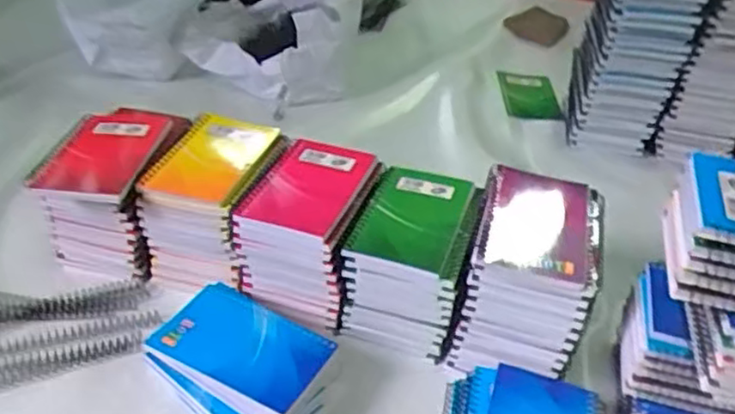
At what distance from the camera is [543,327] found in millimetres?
523

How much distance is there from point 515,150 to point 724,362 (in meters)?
0.501

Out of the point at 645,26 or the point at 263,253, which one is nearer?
the point at 263,253

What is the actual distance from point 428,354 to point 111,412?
258 mm

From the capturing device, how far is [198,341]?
539 millimetres

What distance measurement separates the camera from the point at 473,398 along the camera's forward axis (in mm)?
529

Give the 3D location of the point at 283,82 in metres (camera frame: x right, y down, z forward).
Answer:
(-0.107, -0.160, 0.873)

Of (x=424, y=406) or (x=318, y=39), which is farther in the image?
(x=318, y=39)

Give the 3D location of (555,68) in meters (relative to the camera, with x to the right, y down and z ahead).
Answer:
(0.289, -0.213, 1.050)

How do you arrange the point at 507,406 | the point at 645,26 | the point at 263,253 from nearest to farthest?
the point at 507,406 → the point at 263,253 → the point at 645,26

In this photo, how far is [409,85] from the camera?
945 mm

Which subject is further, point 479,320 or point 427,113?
point 427,113

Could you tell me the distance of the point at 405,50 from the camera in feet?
3.338

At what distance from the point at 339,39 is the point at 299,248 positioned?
402 mm

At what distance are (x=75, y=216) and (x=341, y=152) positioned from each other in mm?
245

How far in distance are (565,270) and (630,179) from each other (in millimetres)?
431

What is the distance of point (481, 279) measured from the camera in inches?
20.30

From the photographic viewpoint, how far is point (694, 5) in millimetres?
725

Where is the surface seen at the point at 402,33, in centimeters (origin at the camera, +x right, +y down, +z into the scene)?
(5.5, -27.1, 107.0)

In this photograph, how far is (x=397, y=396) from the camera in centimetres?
56.6

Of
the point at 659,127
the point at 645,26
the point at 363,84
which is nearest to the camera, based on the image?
the point at 645,26

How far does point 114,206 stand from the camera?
585 millimetres

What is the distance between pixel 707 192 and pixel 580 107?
16.72 inches
